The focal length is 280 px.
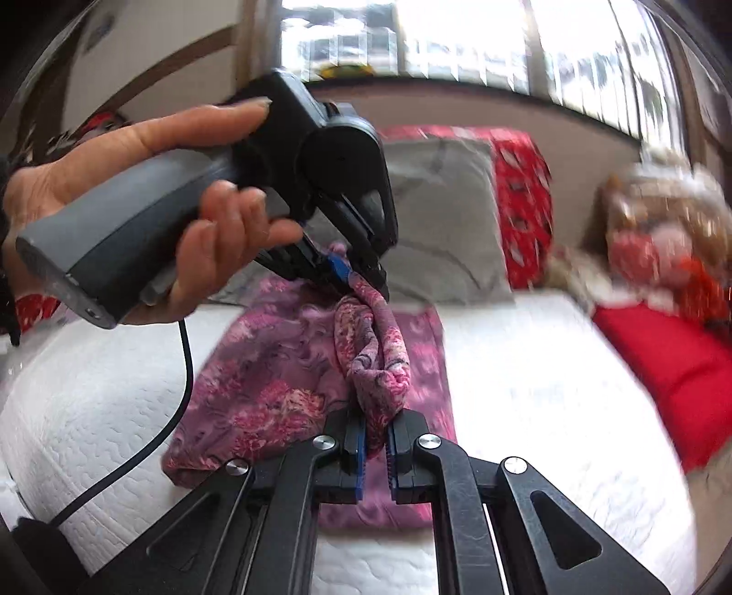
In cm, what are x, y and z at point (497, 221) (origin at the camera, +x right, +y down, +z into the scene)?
(20.3, -14.5, 39.8)

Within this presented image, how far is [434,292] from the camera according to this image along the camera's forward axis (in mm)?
399

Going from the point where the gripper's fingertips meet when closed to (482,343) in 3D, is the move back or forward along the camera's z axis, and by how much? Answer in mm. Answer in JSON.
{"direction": "forward", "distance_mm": 209}

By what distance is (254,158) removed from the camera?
0.336 ft

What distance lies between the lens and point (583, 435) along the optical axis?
196 mm

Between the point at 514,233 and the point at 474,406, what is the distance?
372 mm

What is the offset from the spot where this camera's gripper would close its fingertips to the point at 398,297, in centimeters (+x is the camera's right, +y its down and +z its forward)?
(4.0, -5.9, 27.5)

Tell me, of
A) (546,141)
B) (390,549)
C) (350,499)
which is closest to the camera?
(350,499)

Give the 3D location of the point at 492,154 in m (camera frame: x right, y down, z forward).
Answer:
(0.216, -0.280, 0.407)

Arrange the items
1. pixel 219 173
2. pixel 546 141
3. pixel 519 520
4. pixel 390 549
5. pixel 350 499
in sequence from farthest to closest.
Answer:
pixel 546 141, pixel 390 549, pixel 219 173, pixel 350 499, pixel 519 520

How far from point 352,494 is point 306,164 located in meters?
0.127

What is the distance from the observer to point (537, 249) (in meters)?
0.482

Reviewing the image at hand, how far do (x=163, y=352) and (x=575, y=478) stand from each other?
49.1 cm

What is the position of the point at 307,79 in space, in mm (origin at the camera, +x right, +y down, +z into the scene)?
(-173, -643, 560)

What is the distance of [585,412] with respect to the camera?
21.8cm

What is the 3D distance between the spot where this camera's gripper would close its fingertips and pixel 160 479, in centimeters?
21.7

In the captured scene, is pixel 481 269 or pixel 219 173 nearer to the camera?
pixel 219 173

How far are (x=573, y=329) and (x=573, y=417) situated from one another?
0.634 ft

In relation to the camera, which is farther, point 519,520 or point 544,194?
point 544,194

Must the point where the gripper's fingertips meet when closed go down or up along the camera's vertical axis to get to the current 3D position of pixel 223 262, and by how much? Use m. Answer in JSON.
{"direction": "up", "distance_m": 0.054}

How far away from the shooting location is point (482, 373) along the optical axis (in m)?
0.292

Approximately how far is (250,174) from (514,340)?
353 millimetres

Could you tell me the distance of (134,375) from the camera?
26.3 cm

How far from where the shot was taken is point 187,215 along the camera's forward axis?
7.6 cm

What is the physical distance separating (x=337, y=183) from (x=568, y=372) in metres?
0.327

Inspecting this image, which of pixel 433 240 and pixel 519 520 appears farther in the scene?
pixel 433 240

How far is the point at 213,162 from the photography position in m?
0.086
